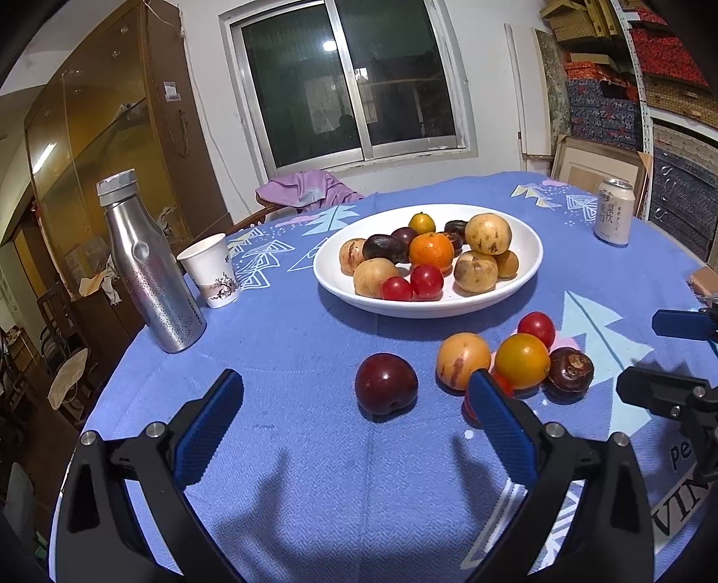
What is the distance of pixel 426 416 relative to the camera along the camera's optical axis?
16.5 centimetres

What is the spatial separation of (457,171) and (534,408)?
1.442 metres

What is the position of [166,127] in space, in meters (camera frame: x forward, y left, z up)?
(0.798, 0.794, 0.712)

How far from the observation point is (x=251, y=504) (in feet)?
0.418

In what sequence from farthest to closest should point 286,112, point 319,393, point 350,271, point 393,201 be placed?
1. point 286,112
2. point 393,201
3. point 350,271
4. point 319,393

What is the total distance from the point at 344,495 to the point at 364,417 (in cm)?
5.8

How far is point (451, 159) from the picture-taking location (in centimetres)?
127.5

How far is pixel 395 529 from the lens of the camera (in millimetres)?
106

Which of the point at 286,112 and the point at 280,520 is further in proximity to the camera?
the point at 286,112

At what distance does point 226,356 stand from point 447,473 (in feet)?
0.751

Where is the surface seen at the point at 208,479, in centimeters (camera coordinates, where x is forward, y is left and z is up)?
(14.3, 10.3, -13.0)

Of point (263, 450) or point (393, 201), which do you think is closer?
point (263, 450)

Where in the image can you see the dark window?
(354, 81)

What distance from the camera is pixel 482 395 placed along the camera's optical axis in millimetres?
97

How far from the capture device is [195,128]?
1.032 m

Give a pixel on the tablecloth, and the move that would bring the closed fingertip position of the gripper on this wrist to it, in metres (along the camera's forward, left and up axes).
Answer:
(291,340), offset (0.128, 0.060, -0.008)

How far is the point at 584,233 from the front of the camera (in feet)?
1.008

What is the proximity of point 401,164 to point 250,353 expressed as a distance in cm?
132.0

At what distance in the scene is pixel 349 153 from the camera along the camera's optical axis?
1.371m
